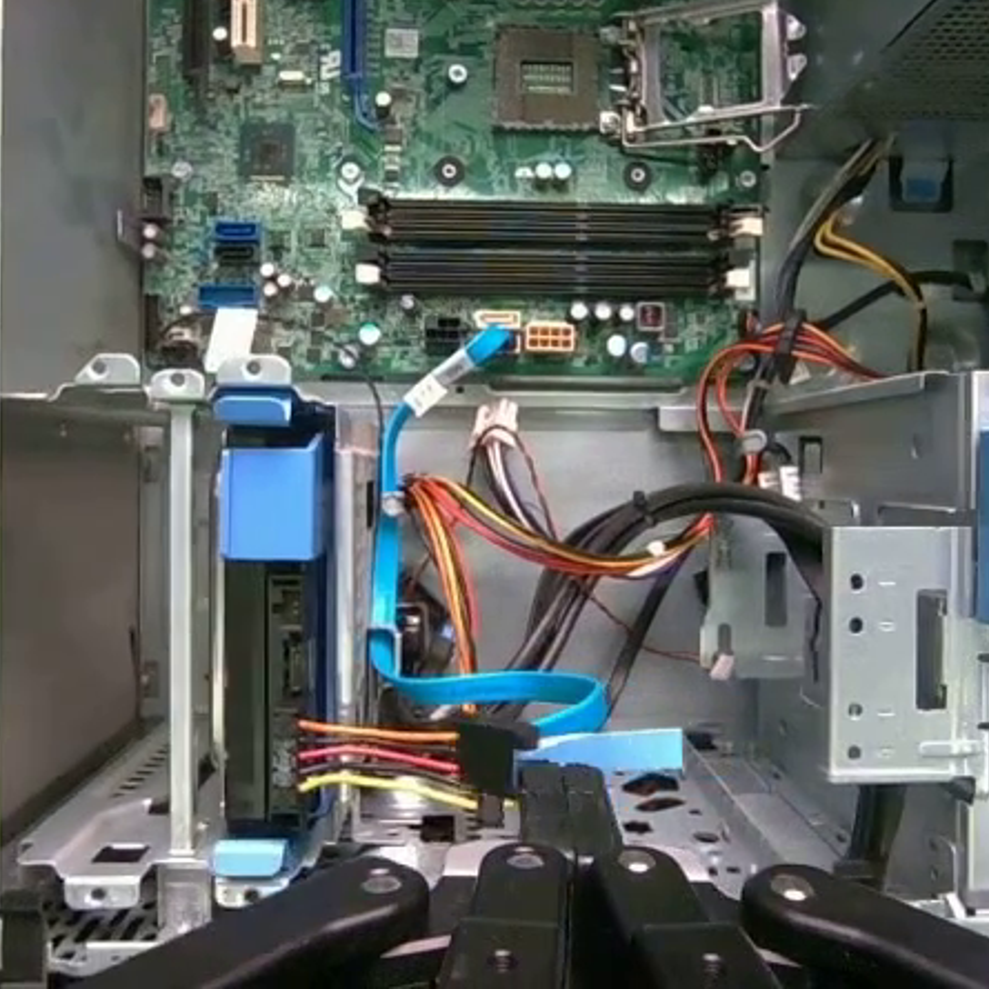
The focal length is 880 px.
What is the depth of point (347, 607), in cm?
21.8
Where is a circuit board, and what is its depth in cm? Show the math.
Position in the image: (478, 87)
Endpoints: (147, 153), (752, 153)
Span in pixels = 752 - 147 = 605 px
Physical span ~ 24.0 cm
Distance from the camera = focal length * physical span / span in pixels = 880 * 24.0 / 605 = 34.9 cm
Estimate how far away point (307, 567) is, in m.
0.212
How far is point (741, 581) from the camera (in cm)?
31.0
